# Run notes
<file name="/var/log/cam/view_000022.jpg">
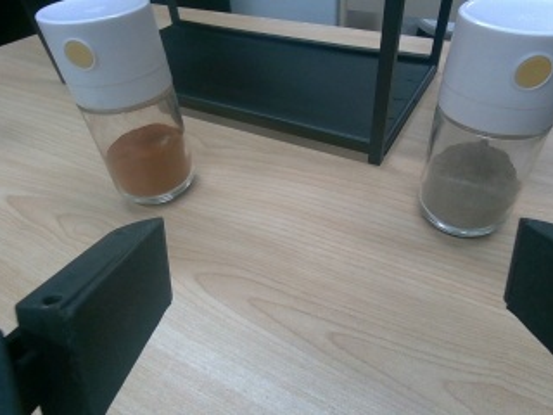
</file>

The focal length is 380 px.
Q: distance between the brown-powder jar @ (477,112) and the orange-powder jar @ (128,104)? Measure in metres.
Around 0.178 metres.
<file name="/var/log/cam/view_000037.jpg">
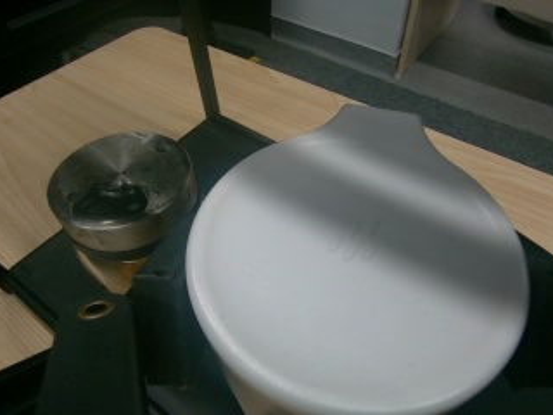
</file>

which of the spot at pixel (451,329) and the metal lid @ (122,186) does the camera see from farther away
The metal lid @ (122,186).
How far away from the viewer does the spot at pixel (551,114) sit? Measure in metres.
Around 1.356 metres.
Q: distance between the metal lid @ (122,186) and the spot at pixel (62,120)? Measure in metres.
Around 0.308 metres.
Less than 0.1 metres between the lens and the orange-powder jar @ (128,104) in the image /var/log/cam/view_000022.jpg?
No.
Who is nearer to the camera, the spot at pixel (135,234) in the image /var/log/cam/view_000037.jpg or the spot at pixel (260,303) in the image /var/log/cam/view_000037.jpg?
The spot at pixel (260,303) in the image /var/log/cam/view_000037.jpg.
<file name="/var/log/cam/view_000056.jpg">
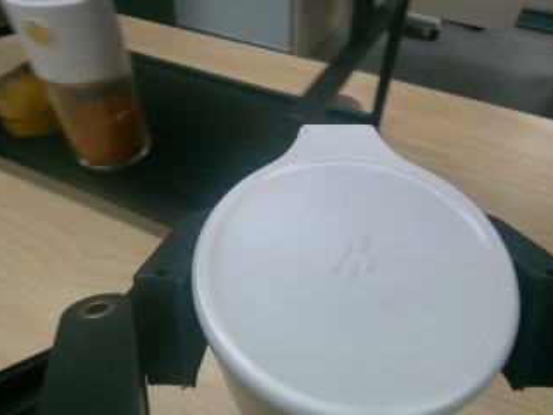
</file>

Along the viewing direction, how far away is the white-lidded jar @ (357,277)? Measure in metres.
Around 0.071 metres.
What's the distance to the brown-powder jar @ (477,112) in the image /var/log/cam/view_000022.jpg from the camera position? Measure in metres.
Around 0.163 metres.
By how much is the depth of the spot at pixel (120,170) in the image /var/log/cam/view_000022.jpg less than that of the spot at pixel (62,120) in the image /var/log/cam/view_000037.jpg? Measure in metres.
0.157 metres.
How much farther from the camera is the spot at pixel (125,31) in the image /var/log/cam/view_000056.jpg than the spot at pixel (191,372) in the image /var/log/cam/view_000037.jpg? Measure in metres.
0.476 metres.
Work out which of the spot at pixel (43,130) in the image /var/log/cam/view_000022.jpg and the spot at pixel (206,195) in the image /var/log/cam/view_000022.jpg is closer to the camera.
The spot at pixel (206,195) in the image /var/log/cam/view_000022.jpg.
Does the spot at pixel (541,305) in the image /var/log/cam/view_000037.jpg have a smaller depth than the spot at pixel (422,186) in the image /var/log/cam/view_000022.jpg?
Yes.
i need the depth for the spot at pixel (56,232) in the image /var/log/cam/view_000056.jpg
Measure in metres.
Around 0.299 metres.
